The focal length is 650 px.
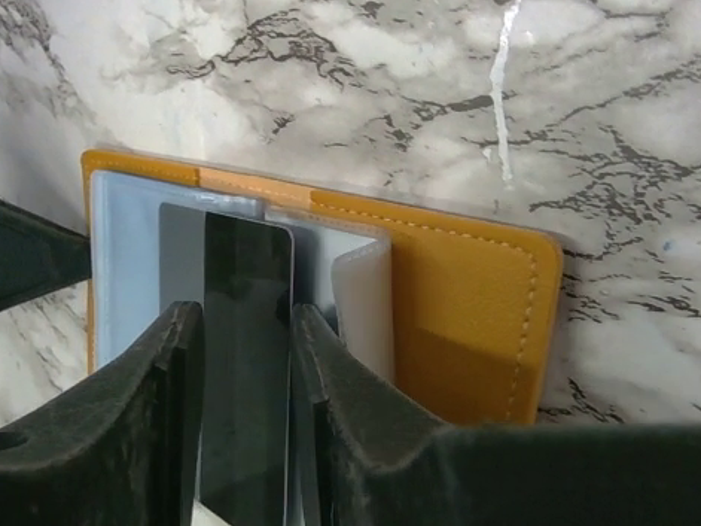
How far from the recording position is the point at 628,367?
12.1 centimetres

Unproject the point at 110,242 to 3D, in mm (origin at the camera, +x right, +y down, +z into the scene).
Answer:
(-76, -7, 196)

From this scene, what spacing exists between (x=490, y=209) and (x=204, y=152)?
0.280ft

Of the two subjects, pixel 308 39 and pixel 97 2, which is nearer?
pixel 308 39

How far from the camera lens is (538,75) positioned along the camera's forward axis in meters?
0.12

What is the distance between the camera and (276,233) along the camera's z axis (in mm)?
147

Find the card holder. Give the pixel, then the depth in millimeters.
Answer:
[468,307], 135 millimeters

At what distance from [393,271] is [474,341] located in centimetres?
2.3

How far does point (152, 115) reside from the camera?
0.623ft

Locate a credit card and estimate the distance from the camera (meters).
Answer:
[225,257], 0.159 meters

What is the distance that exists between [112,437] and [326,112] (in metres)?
0.10

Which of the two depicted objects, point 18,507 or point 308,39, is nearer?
point 18,507

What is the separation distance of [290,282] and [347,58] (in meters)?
0.05

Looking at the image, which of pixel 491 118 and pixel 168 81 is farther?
pixel 168 81

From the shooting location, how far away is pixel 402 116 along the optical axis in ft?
0.46

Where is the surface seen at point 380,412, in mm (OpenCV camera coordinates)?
(4, 19, 86)

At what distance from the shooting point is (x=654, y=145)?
0.368 ft

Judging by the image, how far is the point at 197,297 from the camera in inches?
6.69

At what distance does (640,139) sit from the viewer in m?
0.11
